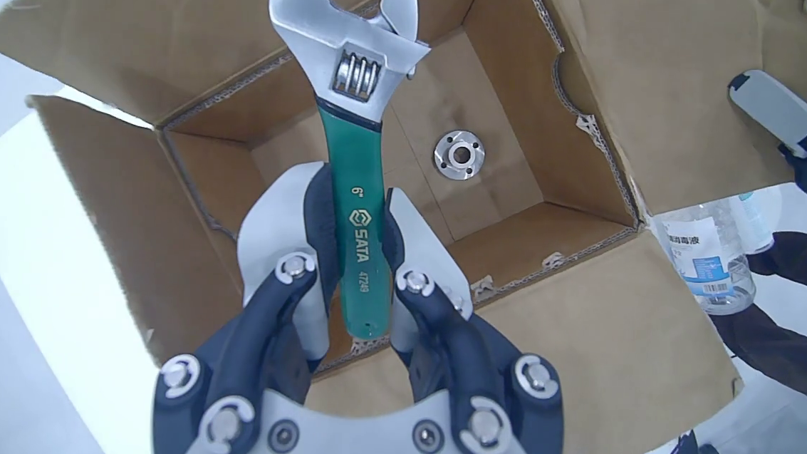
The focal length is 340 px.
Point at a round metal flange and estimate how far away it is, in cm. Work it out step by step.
Position in the image: (460, 155)
Edge pixels: (434, 155), (484, 155)
Size in the image = 484 − 434 = 50 px
Actual size ≈ 5.8 cm
Depth = focal length × actual size / size in the image = 340 × 5.8 / 50 = 39.4 cm
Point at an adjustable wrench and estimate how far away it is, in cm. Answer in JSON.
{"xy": [344, 52], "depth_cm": 10.0}
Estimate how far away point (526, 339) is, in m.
0.23
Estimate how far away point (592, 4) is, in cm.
22.5
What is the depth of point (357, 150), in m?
0.12
